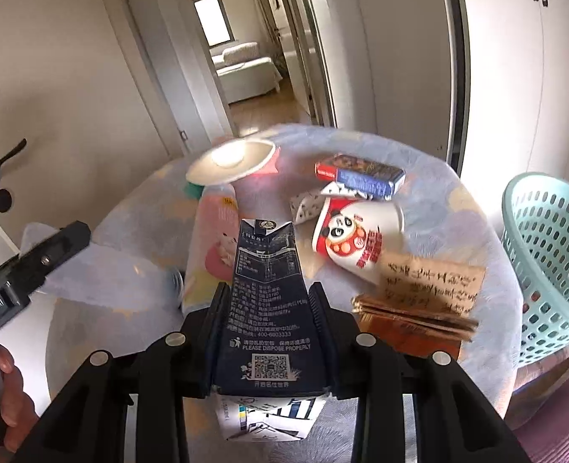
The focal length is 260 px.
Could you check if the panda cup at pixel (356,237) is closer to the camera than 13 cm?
No
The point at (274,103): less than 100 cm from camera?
No
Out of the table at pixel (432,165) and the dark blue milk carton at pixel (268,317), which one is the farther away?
The table
